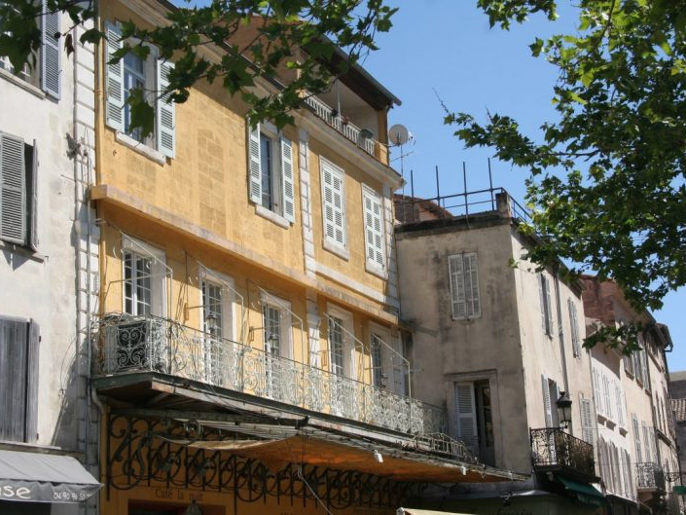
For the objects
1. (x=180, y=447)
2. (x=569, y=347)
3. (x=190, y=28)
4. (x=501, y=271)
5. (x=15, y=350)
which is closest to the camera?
(x=190, y=28)

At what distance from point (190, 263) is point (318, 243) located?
471 centimetres

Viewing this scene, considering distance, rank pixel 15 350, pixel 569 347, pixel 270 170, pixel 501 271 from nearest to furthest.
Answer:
1. pixel 15 350
2. pixel 270 170
3. pixel 501 271
4. pixel 569 347

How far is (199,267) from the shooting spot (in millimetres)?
18797

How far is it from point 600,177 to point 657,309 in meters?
2.47

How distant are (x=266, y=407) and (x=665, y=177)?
21.7 feet

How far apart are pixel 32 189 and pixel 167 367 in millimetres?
2878

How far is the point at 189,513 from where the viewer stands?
55.1 ft

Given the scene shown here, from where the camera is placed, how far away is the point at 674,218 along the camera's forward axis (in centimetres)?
1720

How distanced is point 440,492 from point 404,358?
292 centimetres

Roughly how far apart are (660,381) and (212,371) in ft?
129

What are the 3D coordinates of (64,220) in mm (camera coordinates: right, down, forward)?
(-3627, -482, 15870)

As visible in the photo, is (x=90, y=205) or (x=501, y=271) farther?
(x=501, y=271)

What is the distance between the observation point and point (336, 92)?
27004 millimetres

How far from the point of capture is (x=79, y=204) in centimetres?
1617

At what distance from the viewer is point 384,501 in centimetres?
2365

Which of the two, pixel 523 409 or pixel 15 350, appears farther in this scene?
pixel 523 409

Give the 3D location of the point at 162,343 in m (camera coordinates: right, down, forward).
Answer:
(-2.36, 1.12, 15.92)

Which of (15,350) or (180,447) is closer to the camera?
(15,350)

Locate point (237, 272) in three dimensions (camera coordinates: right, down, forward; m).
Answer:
(-1.72, 0.24, 19.93)

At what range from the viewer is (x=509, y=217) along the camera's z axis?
85.9 feet

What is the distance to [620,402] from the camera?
38792 mm

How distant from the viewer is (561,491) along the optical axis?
25597 mm
